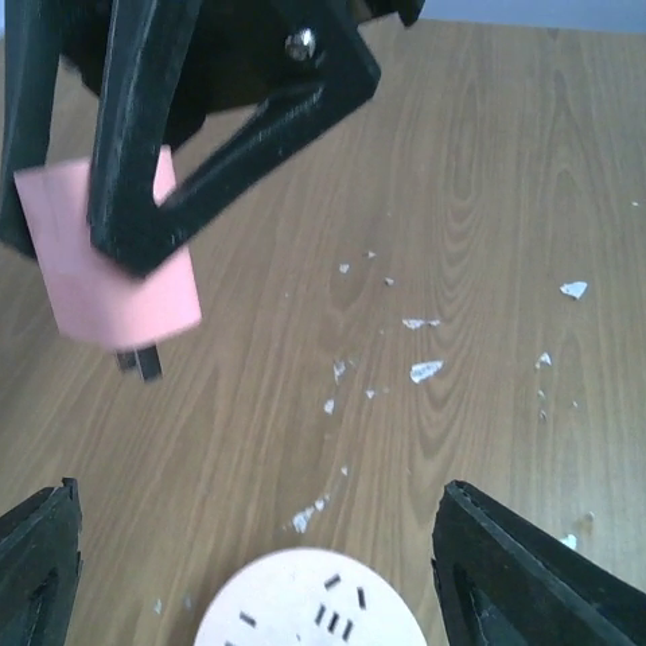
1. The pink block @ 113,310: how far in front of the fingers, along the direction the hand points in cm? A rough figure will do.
4
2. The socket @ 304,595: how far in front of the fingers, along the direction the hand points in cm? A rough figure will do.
9
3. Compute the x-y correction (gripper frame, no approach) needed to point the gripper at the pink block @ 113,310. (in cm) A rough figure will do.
3 to the left, then 2 up
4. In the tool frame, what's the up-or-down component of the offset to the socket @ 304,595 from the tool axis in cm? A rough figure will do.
13 down
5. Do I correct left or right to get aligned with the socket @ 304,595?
right
